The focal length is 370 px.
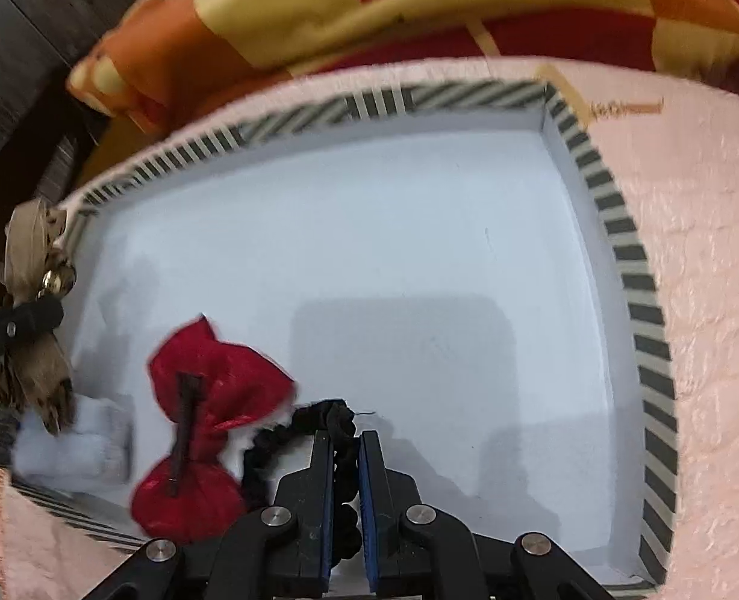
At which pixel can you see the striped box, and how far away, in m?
(629, 259), 0.115 m

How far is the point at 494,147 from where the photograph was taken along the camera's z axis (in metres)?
0.183

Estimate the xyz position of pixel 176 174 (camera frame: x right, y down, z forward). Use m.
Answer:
(-0.128, -0.090, 0.218)

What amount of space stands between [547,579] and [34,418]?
0.234 m

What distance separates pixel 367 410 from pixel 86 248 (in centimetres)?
24.1

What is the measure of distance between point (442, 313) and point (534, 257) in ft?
0.163

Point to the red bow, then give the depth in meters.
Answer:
[214, 439], 0.137 meters

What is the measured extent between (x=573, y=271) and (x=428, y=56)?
0.172m

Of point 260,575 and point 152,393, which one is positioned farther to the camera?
point 152,393

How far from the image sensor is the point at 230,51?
0.651ft

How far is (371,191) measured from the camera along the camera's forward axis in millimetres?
186

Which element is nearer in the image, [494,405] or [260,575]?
[260,575]

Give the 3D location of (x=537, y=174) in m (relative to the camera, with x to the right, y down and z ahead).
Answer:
(0.087, -0.067, 0.171)

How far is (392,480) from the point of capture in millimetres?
87

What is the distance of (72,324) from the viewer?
0.199 m

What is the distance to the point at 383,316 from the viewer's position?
15.5 cm

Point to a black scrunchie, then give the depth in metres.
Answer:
[298,433], 0.131 metres

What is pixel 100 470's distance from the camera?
0.417 feet

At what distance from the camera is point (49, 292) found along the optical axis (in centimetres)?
14.1

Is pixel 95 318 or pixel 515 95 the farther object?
pixel 95 318
